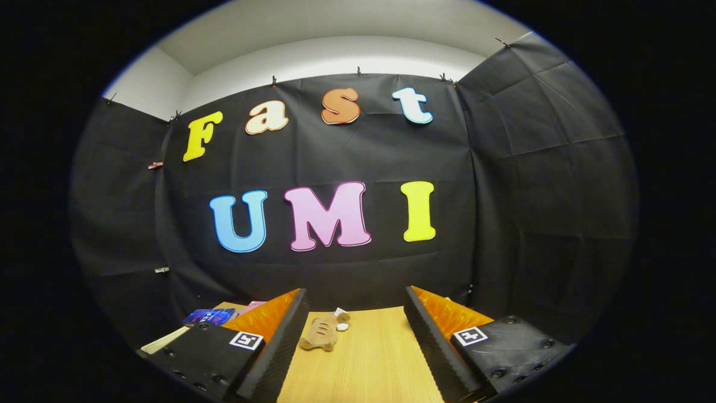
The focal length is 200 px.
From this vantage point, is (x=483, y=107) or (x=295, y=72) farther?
(x=295, y=72)

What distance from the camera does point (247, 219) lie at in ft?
2.76

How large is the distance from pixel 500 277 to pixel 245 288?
1.33 meters

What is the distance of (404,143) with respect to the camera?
987 millimetres

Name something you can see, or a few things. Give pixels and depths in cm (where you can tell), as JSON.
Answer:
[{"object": "light wooden table", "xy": [364, 373]}, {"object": "small tan plush shoe", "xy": [323, 334], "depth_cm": 49.1}]

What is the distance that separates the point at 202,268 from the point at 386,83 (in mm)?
1730

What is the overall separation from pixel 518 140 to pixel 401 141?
0.63 m

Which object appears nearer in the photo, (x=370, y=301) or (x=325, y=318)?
(x=325, y=318)

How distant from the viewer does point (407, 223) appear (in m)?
0.91

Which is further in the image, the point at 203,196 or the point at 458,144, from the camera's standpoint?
the point at 458,144

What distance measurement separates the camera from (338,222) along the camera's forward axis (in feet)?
2.88

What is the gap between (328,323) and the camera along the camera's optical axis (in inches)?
21.94

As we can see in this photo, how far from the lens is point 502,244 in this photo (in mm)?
802

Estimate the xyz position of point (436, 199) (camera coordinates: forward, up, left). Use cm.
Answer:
(94.5, 1.2, -39.3)

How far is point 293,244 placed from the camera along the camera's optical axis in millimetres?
838

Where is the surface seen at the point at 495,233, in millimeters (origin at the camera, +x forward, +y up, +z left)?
(845, -182, -724)

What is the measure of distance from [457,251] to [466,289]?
287 mm

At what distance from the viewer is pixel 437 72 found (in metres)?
1.18
